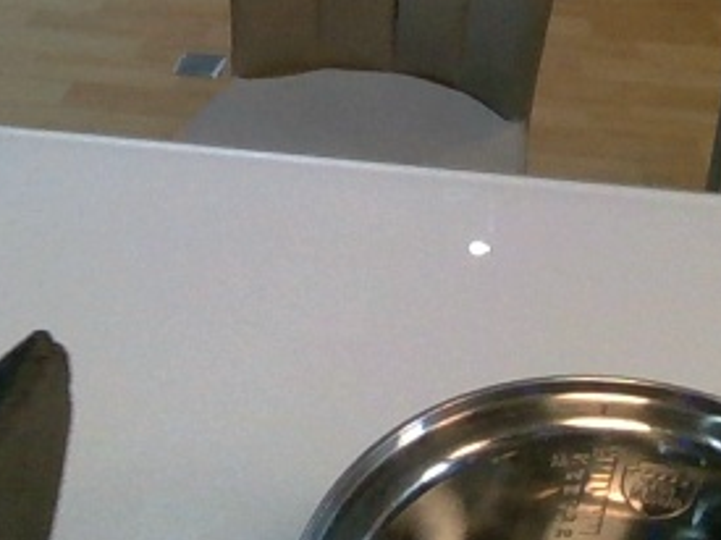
- camera proximity the point at [245, 45] vs the point at [496, 481]: The point at [496, 481]
- which nearer the point at [145, 381] vs the point at [428, 239]: The point at [145, 381]
- the point at [428, 239]–the point at [496, 481] distance: 35 cm
- real distance the point at [633, 462] to the point at [536, 373]: 23 cm
- the point at [32, 363] or the point at [536, 373] nearer camera: The point at [32, 363]
- the point at [633, 462] depth: 40 cm
- Euclidean distance the point at [245, 45] to the point at [32, 363]: 147 cm
